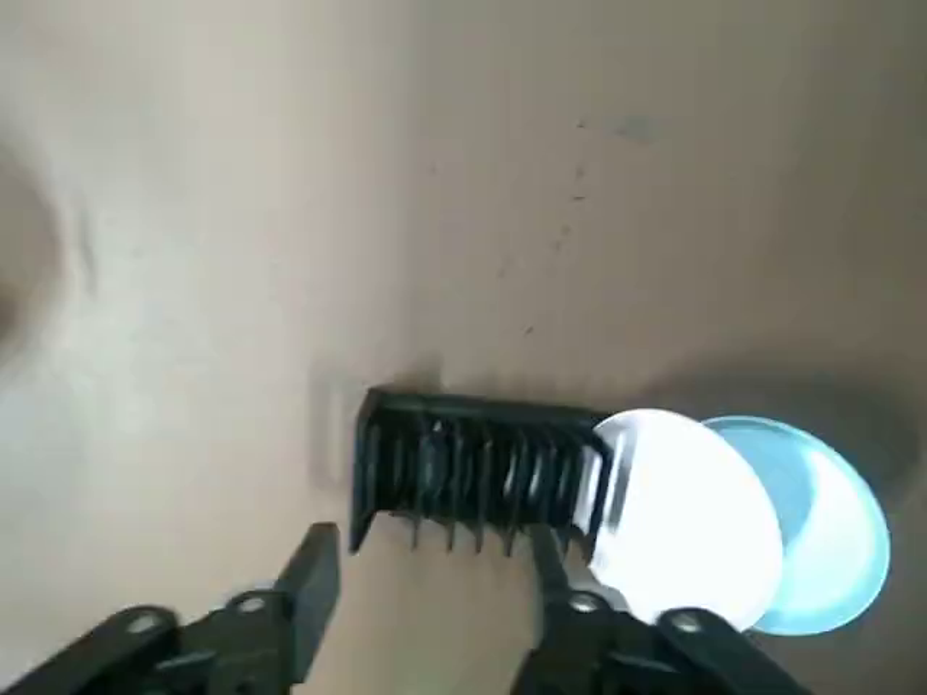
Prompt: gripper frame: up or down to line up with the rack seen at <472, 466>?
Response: down

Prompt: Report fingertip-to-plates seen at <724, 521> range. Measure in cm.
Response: 36.9

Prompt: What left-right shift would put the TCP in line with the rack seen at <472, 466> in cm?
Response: right by 1.4

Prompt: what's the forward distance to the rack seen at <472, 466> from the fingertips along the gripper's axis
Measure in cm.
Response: 32.0

